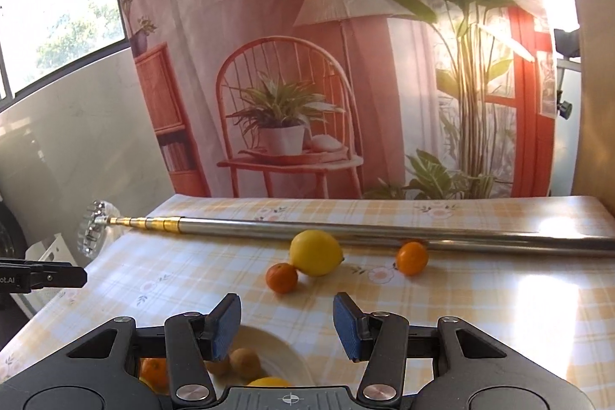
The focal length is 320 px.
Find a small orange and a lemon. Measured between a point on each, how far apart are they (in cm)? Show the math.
Small orange: at (413, 257), depth: about 34.0 cm
Lemon: at (317, 255), depth: about 36.5 cm
Difference across the image: about 10.8 cm
Depth difference = 36.5 - 34.0 = 2.5 cm
Distance = sqrt(difference across the image^2 + depth difference^2) = sqrt(10.8^2 + 2.5^2) = 11.1 cm
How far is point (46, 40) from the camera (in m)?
1.116
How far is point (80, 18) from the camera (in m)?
1.141
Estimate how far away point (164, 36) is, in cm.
84.2
